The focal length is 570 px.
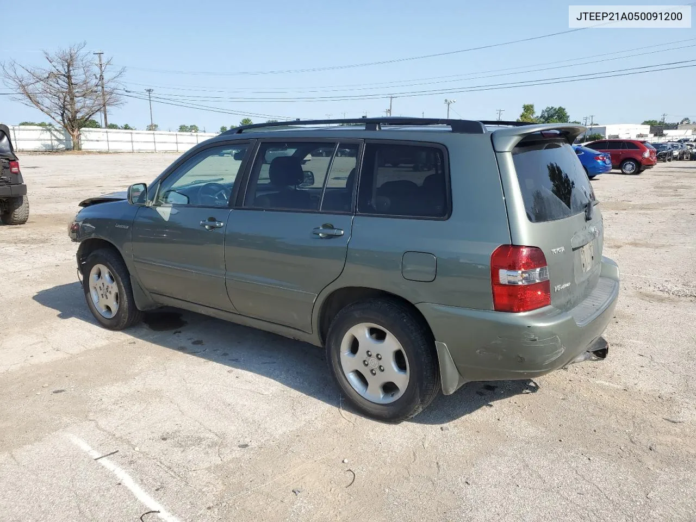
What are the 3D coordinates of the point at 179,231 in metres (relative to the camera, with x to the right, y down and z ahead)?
(-1.32, -0.23, 4.42)

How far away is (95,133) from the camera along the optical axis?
5906 cm

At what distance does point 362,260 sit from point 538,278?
1005 millimetres

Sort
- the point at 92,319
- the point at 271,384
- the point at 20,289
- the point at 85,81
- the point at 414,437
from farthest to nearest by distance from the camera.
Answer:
the point at 85,81, the point at 20,289, the point at 92,319, the point at 271,384, the point at 414,437

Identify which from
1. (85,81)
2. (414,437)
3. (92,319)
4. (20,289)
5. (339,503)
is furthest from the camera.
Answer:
(85,81)

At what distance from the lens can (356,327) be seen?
11.6 feet

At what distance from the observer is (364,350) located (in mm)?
3531

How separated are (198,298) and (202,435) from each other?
53.6 inches

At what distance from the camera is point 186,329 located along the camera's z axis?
5.20 meters

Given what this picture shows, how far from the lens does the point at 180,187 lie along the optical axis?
4.62 meters

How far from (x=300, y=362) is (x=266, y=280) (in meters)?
0.87

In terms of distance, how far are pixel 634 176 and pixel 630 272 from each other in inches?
815

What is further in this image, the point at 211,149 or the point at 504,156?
the point at 211,149

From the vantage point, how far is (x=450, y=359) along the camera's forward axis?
3.21 m

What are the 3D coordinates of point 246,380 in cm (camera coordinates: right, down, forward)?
(-74, 87, 412)

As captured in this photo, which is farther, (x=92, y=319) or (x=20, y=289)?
(x=20, y=289)

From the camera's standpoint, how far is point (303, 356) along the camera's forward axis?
15.0ft

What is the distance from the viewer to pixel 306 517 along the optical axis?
267 cm

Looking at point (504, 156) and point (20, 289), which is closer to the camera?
point (504, 156)

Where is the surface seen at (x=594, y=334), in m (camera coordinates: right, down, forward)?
(1.49, 0.44, 3.42)

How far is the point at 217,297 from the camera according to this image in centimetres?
431

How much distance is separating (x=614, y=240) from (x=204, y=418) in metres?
8.26

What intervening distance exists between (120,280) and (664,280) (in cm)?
611
